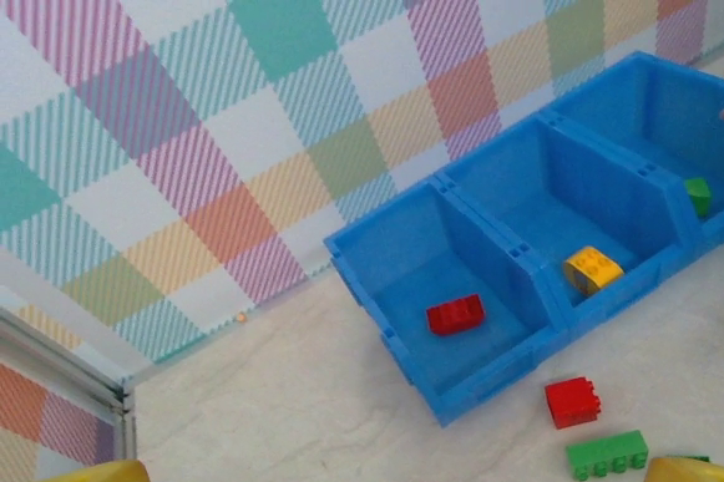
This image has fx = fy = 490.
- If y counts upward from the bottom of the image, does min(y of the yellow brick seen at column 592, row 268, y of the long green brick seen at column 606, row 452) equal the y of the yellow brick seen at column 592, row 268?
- no
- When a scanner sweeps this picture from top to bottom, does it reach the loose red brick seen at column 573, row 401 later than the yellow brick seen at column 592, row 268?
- yes
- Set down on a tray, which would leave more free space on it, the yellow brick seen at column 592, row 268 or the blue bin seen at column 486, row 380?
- the yellow brick
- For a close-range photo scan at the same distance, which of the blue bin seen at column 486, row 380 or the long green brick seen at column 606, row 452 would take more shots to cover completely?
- the blue bin
